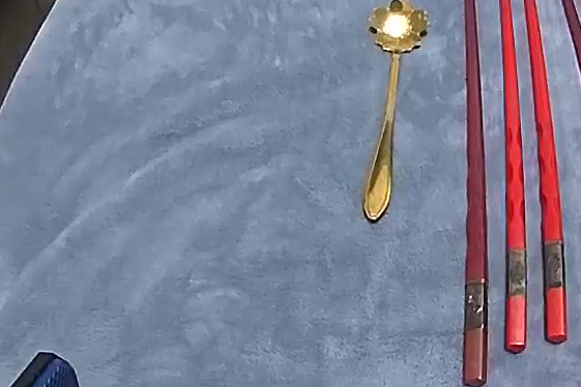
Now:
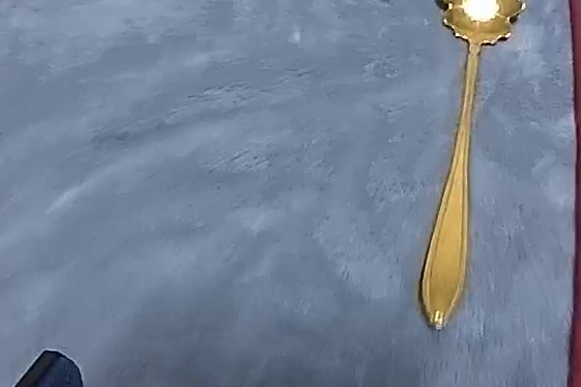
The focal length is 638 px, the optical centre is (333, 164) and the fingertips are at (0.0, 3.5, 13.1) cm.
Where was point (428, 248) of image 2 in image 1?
[367, 180]
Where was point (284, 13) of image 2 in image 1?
[269, 51]
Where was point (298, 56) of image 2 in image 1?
[280, 75]
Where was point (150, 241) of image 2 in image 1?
[192, 196]
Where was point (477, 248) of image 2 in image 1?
[400, 177]
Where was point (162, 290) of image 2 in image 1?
[200, 224]
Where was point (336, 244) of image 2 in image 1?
[309, 183]
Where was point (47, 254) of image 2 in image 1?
[123, 212]
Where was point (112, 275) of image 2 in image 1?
[168, 220]
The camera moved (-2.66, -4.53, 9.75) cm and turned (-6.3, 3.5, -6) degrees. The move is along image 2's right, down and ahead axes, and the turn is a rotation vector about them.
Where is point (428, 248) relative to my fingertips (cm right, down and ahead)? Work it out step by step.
In image 1: (367, 180)
Lens distortion: small
Without the rotation = (367, 180) rotated by (6.3, -3.5, 6) degrees = (330, 111)
Parallax in y = 111 − 248 = -137 px
Pixels from centre = 111 − 164 = -53 px
Depth = (focal length × move down − pixels from centre × move ahead) / parallax = (638 × (-4.53) − (-53) × 9.75) / (-137) = (-2890.14 − (-516.75)) / (-137) = -2373.39 / (-137) = 17.3 cm
Right of the camera = (x − centre x) × depth / focal length = (428 − 333) × 17.3 / 638 = 2.6 cm
Down from the camera = (y − centre y) × depth / focal length = (248 − 164) × 17.3 / 638 = 2.3 cm
From the fingertips = (right, down, depth) − fingertips = (2.6, 2.3, 17.3) − (0.0, 3.5, 13.1) = (2.6, -1.2, 4.2) cm
Would closing now pinch that exact spot? no
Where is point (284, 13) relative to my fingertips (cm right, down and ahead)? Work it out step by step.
In image 1: (269, 51)
Lens distortion: small
Without the rotation = (269, 51) rotated by (6.3, -3.5, 6) degrees = (244, -33)
Parallax in y = -33 − 13 = -46 px
Pixels from centre = -33 − 164 = -197 px
Depth = (focal length × move down − pixels from centre × move ahead) / parallax = (638 × (-4.53) − (-197) × 9.75) / (-46) = (-2890.14 − (-1920.75)) / (-46) = -969.39 / (-46) = 21.1 cm
Right of the camera = (x − centre x) × depth / focal length = (284 − 333) × 21.1 / 638 = -1.6 cm
Down from the camera = (y − centre y) × depth / focal length = (13 − 164) × 21.1 / 638 = -5.0 cm
From the fingertips = (right, down, depth) − fingertips = (-1.6, -5.0, 21.1) − (0.0, 3.5, 13.1) = (-1.6, -8.5, 8.0) cm
Would closing now pinch that exact spot? no
